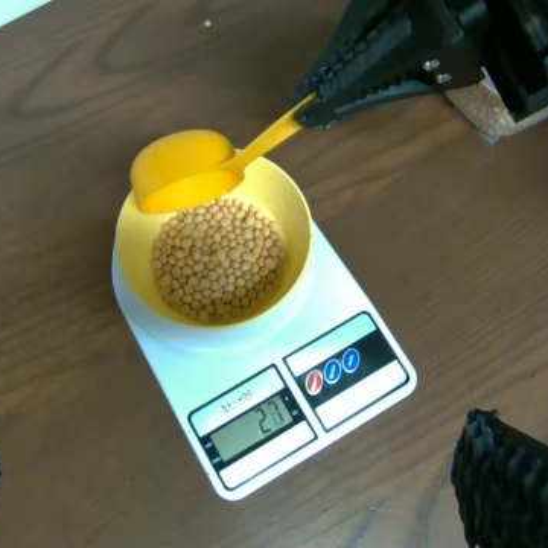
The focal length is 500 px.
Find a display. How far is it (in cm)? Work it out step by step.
Position in the image: (267, 419)
Endpoints: (217, 448), (285, 407)
Span in pixels = √((285 - 217)² + (448 - 407)²) = 79 px
True span ≈ 5.1 cm
Depth = focal length × true span / span in pixels = 500 × 5.1 / 79 = 32.3 cm
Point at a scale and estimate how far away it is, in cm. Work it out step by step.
Position in the image: (276, 382)
Endpoints: (160, 384), (349, 273)
Span in pixels = √((349 - 160)² + (384 - 273)²) = 219 px
True span ≈ 15.1 cm
Depth = focal length × true span / span in pixels = 500 × 15.1 / 219 = 34.5 cm
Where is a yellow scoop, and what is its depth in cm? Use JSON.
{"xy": [187, 166], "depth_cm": 26.0}
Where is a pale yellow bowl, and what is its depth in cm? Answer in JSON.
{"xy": [270, 191], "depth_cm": 32.6}
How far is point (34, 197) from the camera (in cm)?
41.6
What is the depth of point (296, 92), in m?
0.224
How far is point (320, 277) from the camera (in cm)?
34.9
